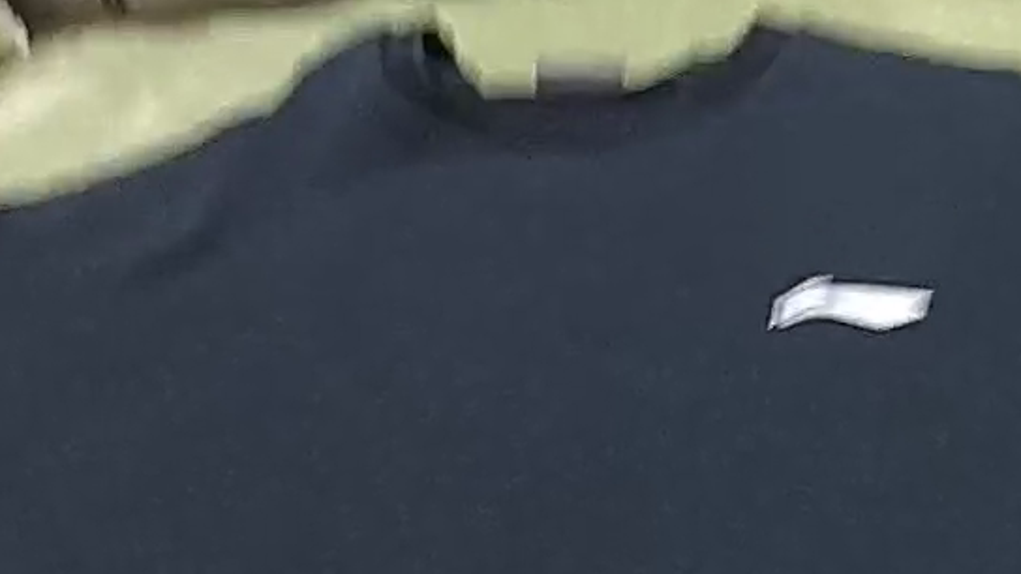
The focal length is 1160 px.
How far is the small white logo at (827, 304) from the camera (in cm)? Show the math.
Actual size ≈ 4.8 cm
Edges: (770, 302), (932, 308)
Size in the image = √((932 - 770)² + (308 - 302)²) = 162 px
Distance from the camera = focal length × actual size / size in the image = 1160 × 4.8 / 162 = 34.4 cm
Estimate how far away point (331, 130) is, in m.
0.431
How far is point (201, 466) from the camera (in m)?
0.321
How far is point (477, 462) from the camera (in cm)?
31.0
